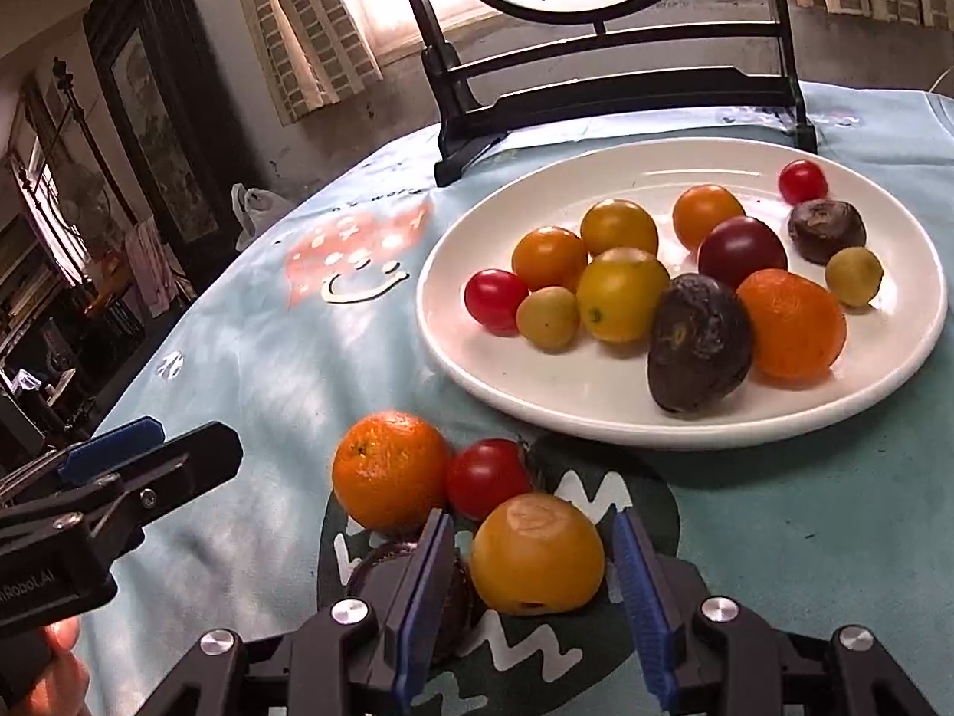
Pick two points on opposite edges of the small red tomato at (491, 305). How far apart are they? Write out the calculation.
Physical span: about 2.7 cm
Endpoints: (485, 326), (503, 270)
Span in pixels = sqrt((503 - 485)^2 + (326 - 270)^2) = 59 px
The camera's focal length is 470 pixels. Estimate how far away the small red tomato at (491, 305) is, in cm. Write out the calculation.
Distance from the camera = focal length * physical span / span in pixels = 470 * 2.7 / 59 = 21.5 cm
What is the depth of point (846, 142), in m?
0.292
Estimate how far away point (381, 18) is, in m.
0.864
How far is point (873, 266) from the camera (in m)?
0.157
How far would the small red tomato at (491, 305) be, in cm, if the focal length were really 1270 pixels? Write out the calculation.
Distance from the camera = focal length * physical span / span in pixels = 1270 * 2.7 / 59 = 58.1 cm
